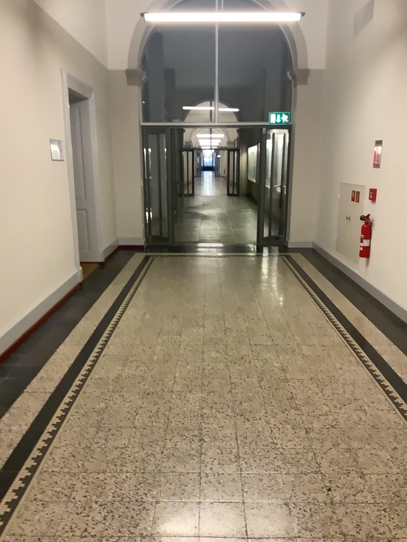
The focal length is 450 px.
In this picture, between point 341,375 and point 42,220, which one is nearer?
point 341,375

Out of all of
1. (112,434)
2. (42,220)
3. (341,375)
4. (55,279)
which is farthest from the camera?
(55,279)

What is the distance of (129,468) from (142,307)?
253 centimetres

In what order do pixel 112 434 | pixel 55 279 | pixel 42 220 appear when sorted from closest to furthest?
pixel 112 434 < pixel 42 220 < pixel 55 279

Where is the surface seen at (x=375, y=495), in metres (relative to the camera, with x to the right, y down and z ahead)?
(0.80, 1.07, 2.08)

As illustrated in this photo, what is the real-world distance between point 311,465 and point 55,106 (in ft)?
14.0

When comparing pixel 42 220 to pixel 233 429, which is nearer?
pixel 233 429

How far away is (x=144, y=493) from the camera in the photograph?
2102 mm

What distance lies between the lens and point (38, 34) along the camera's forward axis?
4391 millimetres

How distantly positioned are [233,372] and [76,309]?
6.69 ft

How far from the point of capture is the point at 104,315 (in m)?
4.45

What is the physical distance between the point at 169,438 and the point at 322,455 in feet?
2.71

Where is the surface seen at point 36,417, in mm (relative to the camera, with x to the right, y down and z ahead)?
(-996, 910, 2689)

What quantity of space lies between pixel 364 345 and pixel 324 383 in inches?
31.5

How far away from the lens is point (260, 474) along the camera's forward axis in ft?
7.29

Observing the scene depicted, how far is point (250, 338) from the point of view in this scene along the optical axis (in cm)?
391

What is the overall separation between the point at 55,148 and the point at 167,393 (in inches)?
120

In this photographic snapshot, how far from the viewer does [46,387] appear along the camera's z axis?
10.0ft

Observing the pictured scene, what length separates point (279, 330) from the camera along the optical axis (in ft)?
13.4

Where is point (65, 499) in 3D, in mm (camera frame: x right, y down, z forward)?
(-628, 1078, 2064)

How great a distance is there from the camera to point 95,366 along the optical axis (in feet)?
11.1

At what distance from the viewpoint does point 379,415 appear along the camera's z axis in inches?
108
